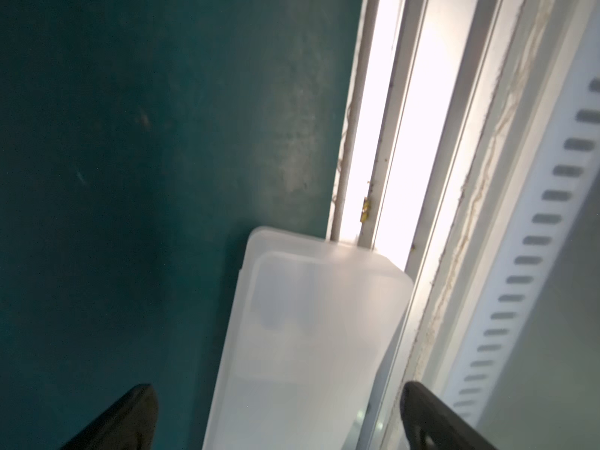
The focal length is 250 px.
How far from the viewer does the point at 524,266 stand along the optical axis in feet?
0.500

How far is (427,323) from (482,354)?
0.054 m

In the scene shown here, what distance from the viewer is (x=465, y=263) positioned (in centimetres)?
14.2

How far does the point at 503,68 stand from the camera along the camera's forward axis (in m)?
0.116

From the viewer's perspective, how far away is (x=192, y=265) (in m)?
0.106

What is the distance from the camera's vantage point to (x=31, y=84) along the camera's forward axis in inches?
3.01

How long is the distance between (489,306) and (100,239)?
0.205m

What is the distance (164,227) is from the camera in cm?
9.9

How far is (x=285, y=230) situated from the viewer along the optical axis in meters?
0.112

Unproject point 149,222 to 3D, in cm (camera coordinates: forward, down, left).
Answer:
(9.7, -0.1, 6.1)

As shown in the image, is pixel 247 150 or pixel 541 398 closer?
pixel 247 150

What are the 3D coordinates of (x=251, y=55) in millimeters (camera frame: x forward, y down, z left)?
(90, -55, 18)

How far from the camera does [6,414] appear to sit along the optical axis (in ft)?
0.350

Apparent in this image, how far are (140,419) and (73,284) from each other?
0.059 m

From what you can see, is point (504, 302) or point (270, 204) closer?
point (270, 204)

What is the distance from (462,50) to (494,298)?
12.5 cm

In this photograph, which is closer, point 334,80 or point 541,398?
point 334,80

